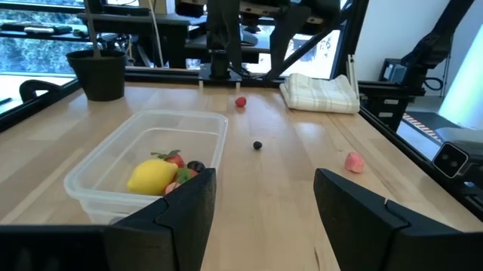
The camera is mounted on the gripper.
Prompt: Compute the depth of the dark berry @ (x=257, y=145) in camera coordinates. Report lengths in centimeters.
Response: 42

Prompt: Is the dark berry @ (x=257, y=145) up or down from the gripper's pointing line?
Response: down

